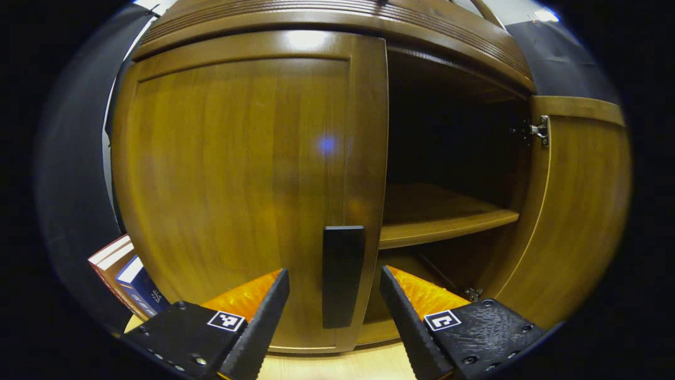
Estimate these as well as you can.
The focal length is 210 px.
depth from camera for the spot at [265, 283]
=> roughly 12.0 cm
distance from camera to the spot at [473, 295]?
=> roughly 29.7 cm
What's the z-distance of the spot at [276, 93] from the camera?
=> roughly 12.6 cm
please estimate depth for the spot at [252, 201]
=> roughly 14.6 cm
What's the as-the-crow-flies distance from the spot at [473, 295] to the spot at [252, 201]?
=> roughly 45.2 cm
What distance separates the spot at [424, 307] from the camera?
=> roughly 8.1 cm
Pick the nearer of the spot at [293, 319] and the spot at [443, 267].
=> the spot at [293, 319]
